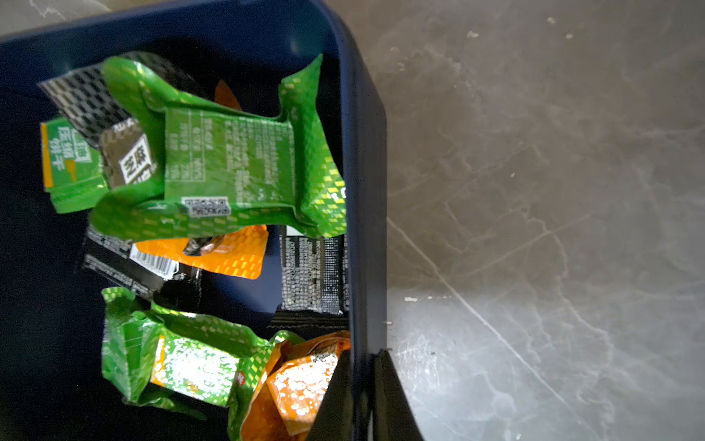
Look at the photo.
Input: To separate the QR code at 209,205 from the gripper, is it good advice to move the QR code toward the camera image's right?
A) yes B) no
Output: B)
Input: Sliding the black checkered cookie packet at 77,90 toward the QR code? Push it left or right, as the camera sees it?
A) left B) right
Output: B)
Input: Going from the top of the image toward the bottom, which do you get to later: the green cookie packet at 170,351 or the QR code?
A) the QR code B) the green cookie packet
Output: B)
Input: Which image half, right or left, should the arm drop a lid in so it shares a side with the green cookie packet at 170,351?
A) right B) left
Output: B)
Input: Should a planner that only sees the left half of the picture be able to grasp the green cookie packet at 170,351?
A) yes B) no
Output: A)
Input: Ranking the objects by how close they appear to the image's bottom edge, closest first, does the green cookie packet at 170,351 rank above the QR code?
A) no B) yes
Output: B)
